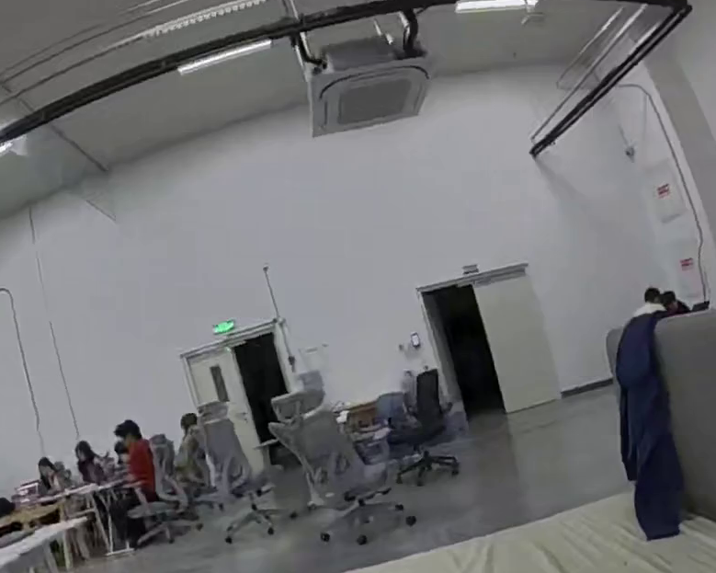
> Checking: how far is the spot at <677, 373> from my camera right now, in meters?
Approximately 1.122 m.
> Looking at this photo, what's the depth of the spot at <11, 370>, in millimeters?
Approximately 7158 mm.
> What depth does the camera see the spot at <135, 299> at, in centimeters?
Approximately 743.9 cm.
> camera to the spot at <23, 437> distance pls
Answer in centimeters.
I'd estimate 693.0 cm.
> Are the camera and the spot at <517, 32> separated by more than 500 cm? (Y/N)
Y
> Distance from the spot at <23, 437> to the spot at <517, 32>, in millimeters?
Looks like 9761 mm.
